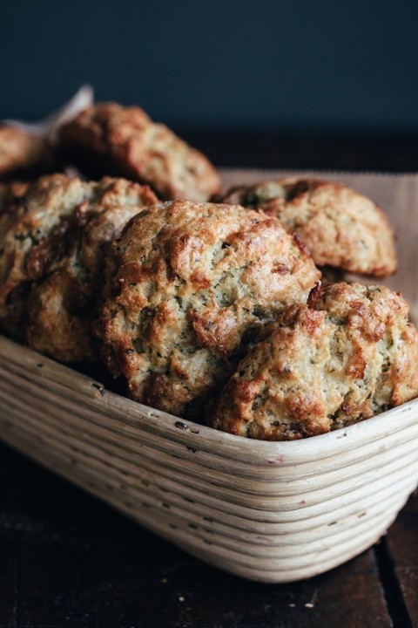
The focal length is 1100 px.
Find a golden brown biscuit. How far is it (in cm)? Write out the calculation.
Location: (195, 296)
Opposite edges: (124, 373), (270, 216)
Span in the image = √((270 − 124)² + (373 − 216)²) = 214 px
Physical span ≈ 7.7 cm
Depth = focal length × physical span ÷ span in the image = 1100 × 7.7 ÷ 214 = 39.6 cm
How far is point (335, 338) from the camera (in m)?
0.380
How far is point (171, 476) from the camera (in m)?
0.400
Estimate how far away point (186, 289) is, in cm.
39.0
